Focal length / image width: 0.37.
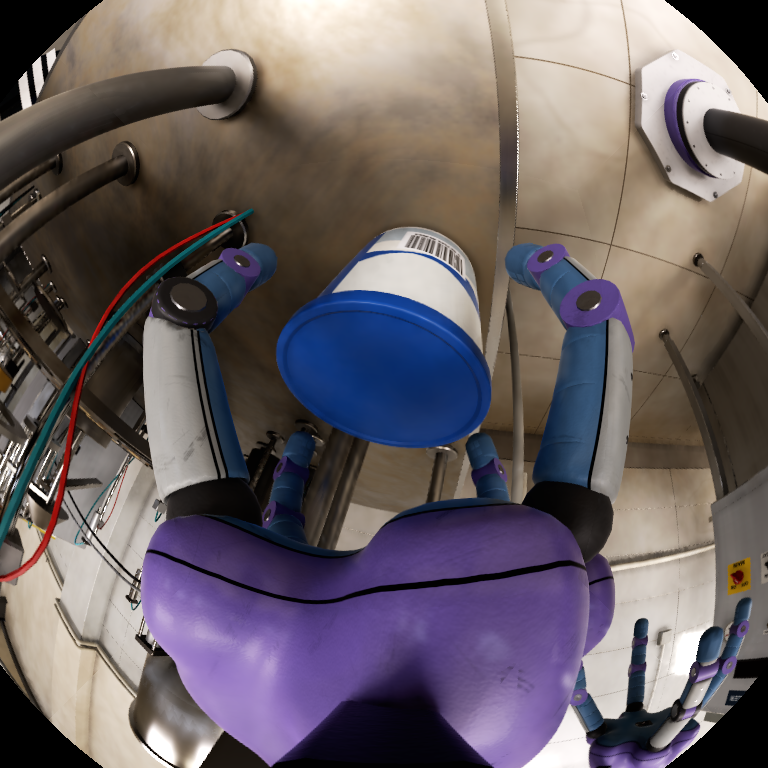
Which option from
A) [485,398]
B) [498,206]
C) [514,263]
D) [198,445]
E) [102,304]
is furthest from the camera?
[102,304]

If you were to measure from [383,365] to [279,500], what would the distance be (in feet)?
0.346

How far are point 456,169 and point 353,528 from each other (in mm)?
1651

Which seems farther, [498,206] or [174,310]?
[498,206]

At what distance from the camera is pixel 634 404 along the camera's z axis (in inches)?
47.75

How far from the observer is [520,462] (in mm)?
559

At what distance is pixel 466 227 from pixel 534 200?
823mm

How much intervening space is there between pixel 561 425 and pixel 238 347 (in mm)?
421

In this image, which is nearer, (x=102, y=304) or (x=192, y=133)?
(x=192, y=133)

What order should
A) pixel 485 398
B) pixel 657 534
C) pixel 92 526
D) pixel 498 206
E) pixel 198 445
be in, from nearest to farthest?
pixel 198 445, pixel 485 398, pixel 498 206, pixel 92 526, pixel 657 534

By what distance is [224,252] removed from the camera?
0.316 feet

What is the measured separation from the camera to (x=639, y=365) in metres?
1.022

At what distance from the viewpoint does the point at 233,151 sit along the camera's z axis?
164 millimetres

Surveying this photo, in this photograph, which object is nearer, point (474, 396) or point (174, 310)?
point (174, 310)

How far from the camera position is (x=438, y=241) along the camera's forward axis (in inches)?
7.21

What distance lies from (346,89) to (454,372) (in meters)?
0.205

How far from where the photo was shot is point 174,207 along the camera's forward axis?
21.3 centimetres

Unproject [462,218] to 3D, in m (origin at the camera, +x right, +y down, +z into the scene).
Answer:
(0.058, -0.123, 0.183)

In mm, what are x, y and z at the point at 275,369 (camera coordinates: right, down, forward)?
(-161, -21, 403)

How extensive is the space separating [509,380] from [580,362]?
1443 mm

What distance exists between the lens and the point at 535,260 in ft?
0.336

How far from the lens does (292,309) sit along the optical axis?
0.301 m

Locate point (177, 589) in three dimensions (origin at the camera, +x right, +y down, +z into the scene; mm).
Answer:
(-32, 32, 28)
